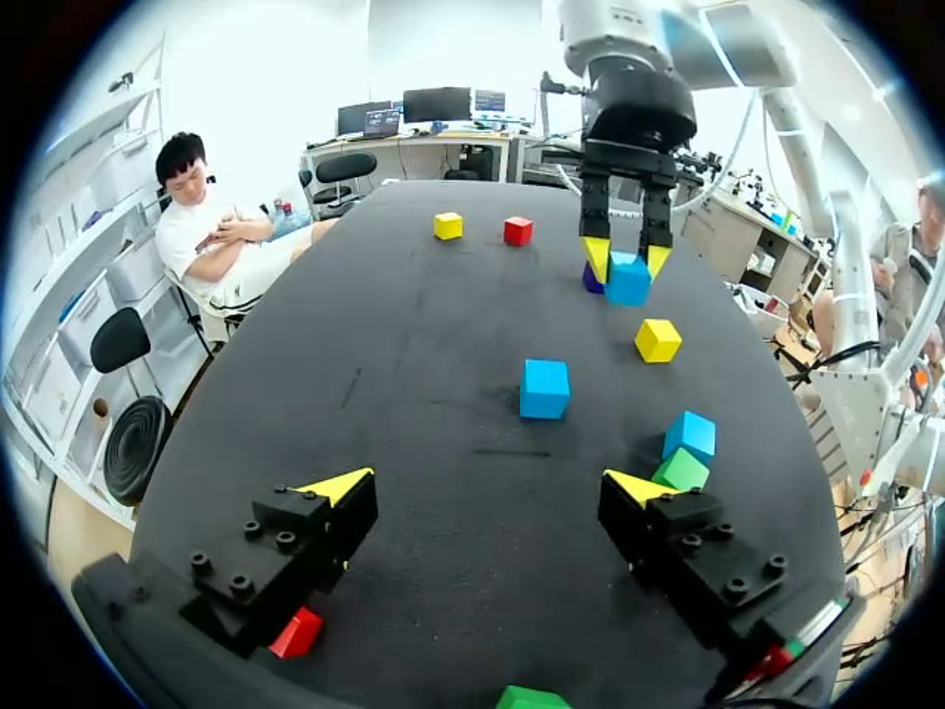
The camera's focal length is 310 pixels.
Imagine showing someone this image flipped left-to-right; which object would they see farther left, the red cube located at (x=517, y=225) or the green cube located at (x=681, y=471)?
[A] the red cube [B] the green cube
[B]
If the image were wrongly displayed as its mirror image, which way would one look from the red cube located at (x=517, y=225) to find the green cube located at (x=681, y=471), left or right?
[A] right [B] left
[B]
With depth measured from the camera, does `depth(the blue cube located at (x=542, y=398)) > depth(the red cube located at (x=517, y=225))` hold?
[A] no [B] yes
[A]
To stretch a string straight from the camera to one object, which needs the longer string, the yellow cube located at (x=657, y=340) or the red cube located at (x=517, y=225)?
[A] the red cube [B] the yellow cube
[A]
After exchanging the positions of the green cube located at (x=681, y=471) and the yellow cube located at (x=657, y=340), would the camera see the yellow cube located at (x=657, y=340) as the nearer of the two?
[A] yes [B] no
[A]
